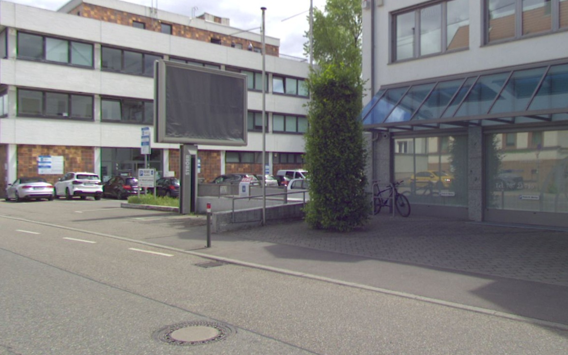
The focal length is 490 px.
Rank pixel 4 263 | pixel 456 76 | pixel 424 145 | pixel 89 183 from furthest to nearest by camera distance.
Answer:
pixel 89 183 → pixel 424 145 → pixel 456 76 → pixel 4 263

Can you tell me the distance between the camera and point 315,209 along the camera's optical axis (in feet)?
37.9

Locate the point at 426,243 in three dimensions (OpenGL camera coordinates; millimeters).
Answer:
(2873, -1277, -9648)

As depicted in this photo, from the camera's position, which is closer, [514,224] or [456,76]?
[514,224]

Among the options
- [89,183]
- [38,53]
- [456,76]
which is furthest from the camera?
[38,53]

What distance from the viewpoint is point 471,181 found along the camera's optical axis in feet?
41.0

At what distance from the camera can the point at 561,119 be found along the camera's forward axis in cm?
1076

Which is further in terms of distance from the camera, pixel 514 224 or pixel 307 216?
pixel 307 216

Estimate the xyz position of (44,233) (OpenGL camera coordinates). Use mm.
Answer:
(-6375, -1460, -13734)

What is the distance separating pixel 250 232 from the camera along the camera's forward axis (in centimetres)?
1202

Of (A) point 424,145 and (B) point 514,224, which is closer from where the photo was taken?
(B) point 514,224

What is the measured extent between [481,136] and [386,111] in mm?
3221

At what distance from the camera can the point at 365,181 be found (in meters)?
11.7

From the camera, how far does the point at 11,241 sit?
12.3 meters

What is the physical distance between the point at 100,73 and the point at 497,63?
102ft

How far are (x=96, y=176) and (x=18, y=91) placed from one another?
829 centimetres

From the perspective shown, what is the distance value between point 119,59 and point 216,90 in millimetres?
27080

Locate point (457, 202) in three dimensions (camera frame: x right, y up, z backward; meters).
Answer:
(4.80, -0.68, -13.14)

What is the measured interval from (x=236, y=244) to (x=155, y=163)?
30093 millimetres

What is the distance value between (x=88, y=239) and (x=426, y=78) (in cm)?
980

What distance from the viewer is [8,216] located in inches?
803

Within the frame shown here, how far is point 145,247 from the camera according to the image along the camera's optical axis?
35.6 feet

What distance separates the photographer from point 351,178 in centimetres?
1120
